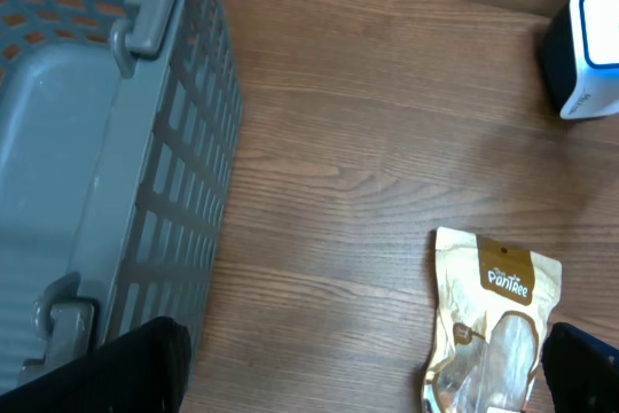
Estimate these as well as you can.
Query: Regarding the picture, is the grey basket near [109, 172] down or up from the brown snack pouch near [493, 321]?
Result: up
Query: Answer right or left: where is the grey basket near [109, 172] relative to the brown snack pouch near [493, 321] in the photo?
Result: left
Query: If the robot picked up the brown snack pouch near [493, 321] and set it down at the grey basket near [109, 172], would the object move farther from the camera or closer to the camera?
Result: closer
